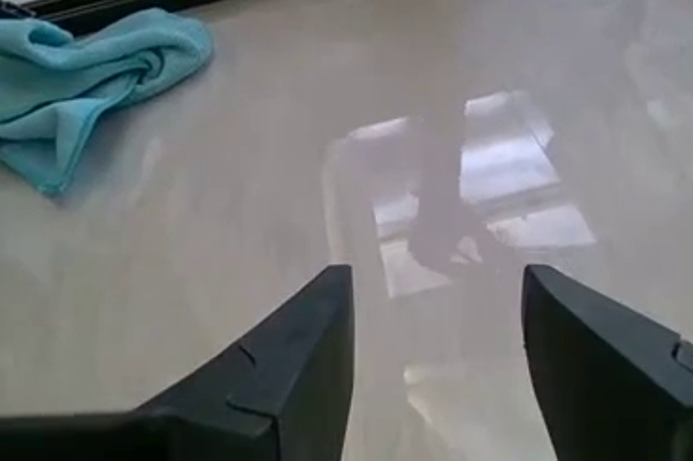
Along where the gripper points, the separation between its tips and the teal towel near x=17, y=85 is 275 mm.
